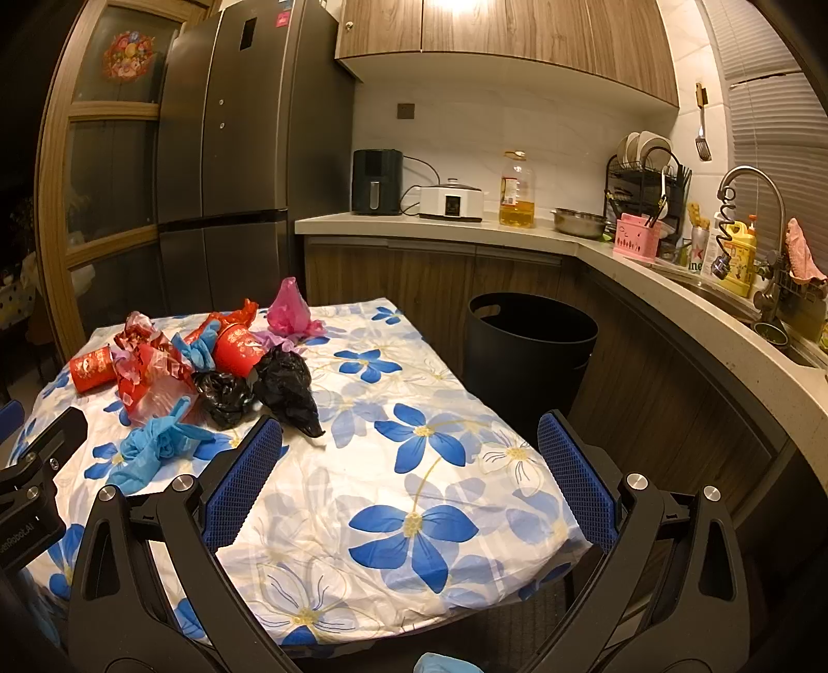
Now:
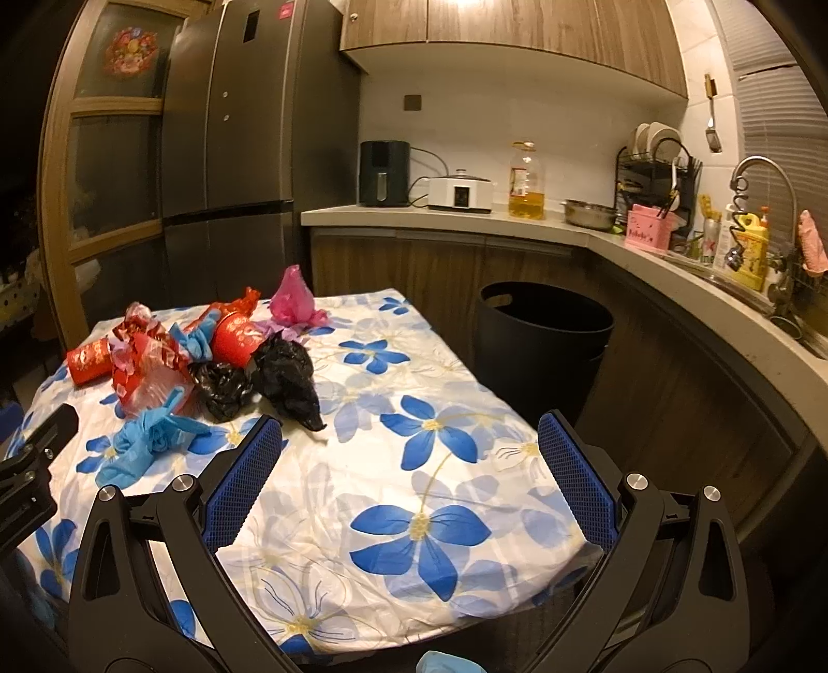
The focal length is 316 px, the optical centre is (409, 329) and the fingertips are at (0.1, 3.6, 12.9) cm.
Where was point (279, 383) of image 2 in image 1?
[281, 393]
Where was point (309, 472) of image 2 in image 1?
[310, 476]
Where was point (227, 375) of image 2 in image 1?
[230, 385]
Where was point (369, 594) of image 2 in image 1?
[367, 586]
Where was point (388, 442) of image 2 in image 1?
[383, 447]
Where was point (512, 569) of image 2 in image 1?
[498, 563]
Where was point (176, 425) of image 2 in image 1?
[182, 432]
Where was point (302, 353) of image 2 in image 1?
[300, 363]
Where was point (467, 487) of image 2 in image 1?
[456, 488]
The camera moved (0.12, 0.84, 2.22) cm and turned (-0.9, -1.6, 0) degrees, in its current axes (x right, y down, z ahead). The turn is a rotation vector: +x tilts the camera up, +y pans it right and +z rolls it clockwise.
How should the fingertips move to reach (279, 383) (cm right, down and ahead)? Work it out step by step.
In image 1: (281, 393)
Lens distortion: too large to triangulate
Depth ≈ 28.0 cm
Right of the camera ≈ -12.4 cm
Down from the camera ≈ 5.1 cm
Offset = (right, down, depth) - fingertips = (-12.4, 5.1, 28.0) - (0.1, 3.6, 12.9) = (-12.5, 1.5, 15.1) cm
Between the fingers? no
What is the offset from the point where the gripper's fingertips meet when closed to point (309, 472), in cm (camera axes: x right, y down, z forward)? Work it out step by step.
In image 1: (310, 476)
Lens distortion: too large to triangulate
Depth ≈ 24.7 cm
Right of the camera ≈ -8.8 cm
Down from the camera ≈ 12.6 cm
Offset = (right, down, depth) - fingertips = (-8.8, 12.6, 24.7) - (0.1, 3.6, 12.9) = (-8.9, 9.0, 11.8) cm
Between the fingers? no
